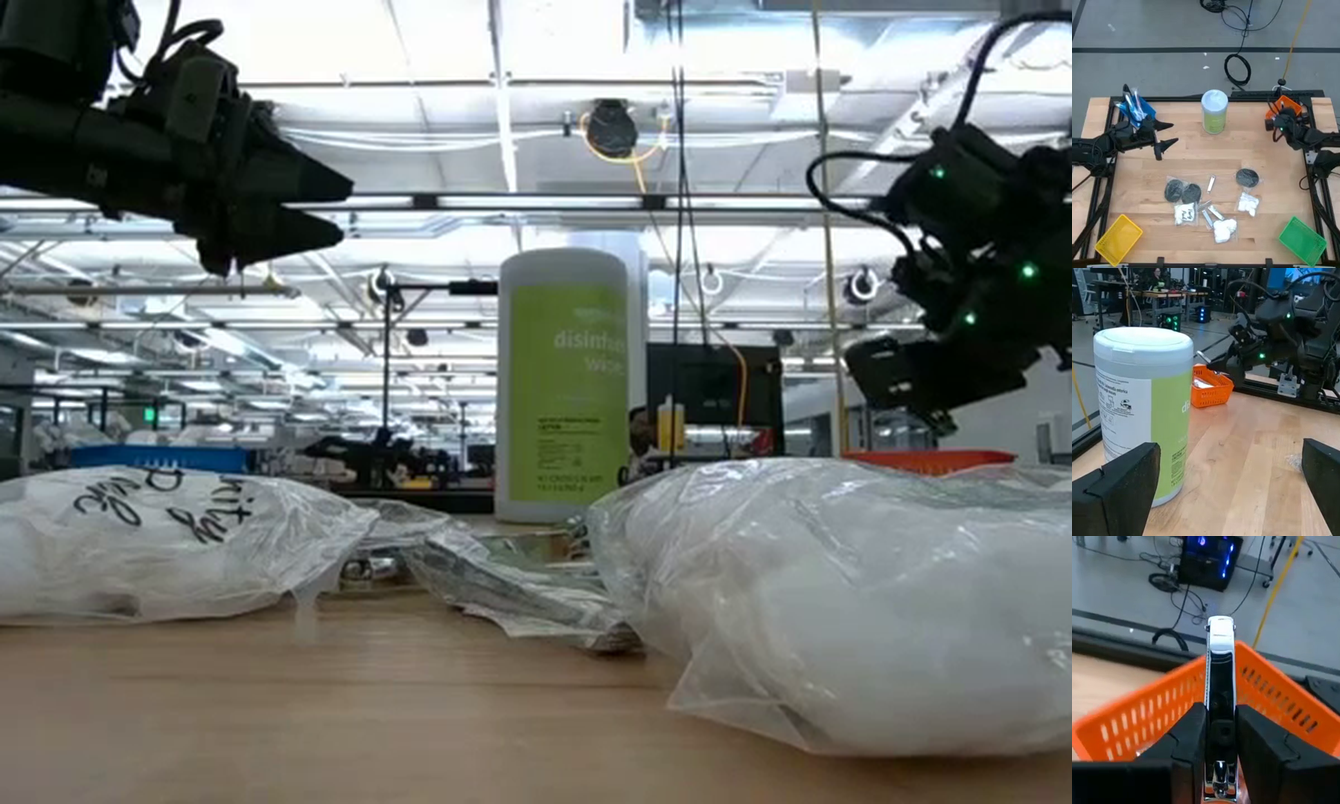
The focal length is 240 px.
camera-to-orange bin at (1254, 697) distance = 215 millimeters
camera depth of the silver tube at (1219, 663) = 104 millimeters
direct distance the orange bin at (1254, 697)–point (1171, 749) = 160 millimeters
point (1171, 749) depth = 64 millimeters
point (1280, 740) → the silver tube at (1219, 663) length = 44 millimeters
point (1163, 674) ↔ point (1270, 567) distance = 2777 millimeters
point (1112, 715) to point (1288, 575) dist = 3145 millimeters
